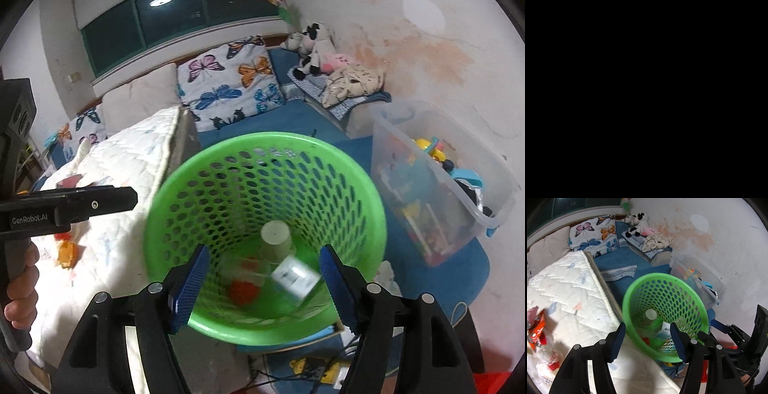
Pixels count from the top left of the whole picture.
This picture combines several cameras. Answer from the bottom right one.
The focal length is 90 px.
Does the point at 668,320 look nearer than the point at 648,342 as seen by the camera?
No

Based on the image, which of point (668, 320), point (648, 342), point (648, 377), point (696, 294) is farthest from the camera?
point (668, 320)

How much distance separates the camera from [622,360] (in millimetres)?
143

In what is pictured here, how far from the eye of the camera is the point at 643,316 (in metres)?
0.402

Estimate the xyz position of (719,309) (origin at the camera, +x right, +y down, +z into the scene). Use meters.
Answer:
(0.682, 0.085, 0.685)

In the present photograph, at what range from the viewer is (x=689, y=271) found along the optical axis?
49.4 cm

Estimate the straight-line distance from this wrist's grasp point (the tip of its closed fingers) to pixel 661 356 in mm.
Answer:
87

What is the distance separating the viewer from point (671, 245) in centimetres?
82.8

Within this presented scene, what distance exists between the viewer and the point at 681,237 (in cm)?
70.0

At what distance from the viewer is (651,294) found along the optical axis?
14.19 inches

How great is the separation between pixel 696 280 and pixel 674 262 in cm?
19.2

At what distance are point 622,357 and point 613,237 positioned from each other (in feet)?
3.738

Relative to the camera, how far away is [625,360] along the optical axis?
0.145 metres

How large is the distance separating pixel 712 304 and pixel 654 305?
38.2 cm

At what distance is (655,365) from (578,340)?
0.166m

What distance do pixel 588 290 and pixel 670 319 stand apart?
35.9 cm

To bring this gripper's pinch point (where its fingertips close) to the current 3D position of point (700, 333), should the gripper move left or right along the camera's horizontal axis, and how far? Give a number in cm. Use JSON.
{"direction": "right", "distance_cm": 9.7}

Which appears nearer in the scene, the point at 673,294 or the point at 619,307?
the point at 619,307

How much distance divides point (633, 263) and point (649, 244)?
24.7cm

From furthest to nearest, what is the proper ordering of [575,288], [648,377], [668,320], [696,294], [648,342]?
[668,320] > [648,342] > [696,294] > [575,288] > [648,377]

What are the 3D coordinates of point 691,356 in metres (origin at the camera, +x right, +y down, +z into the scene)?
(0.036, 0.045, 0.060)

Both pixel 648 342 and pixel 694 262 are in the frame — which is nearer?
pixel 648 342

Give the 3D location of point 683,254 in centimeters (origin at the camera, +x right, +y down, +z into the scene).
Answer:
(35.3, -45.5, 78.1)

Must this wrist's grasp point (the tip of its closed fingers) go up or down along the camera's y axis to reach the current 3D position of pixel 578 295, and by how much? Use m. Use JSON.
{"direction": "up", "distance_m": 0.047}

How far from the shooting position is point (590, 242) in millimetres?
685

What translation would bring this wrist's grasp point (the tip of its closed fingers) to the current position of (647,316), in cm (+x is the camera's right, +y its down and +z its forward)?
(0.3, 3.1, 25.0)

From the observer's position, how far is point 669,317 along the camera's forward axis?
1.396ft
